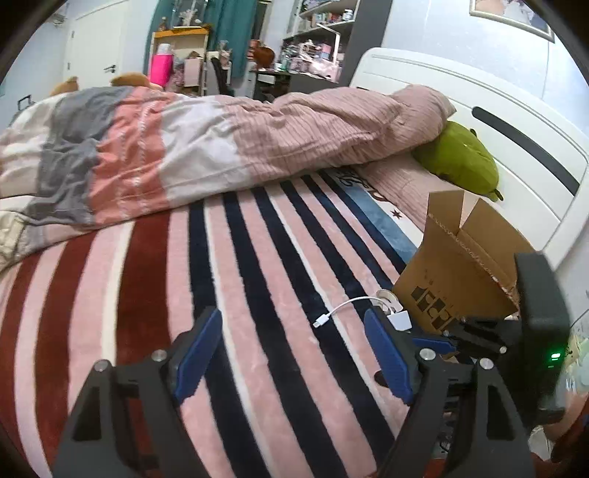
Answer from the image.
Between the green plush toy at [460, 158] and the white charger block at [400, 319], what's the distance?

590 millimeters

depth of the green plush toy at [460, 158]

525 millimeters

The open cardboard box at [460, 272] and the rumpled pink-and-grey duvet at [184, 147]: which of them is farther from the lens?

the rumpled pink-and-grey duvet

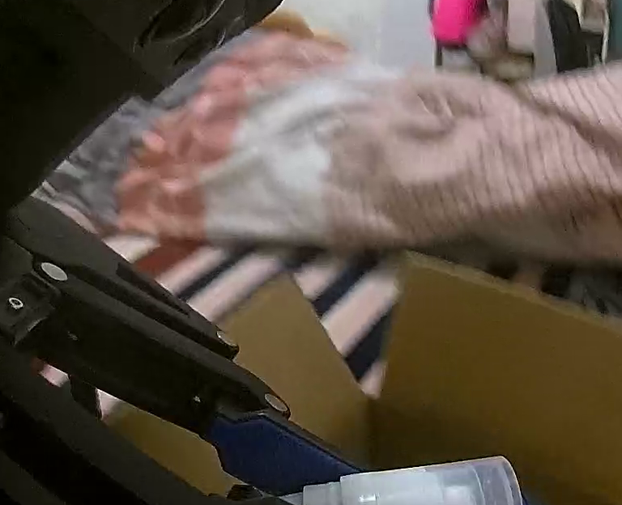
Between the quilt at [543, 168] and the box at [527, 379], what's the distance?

298 millimeters

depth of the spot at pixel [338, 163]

547 millimeters

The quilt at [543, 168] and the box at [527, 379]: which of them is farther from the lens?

the quilt

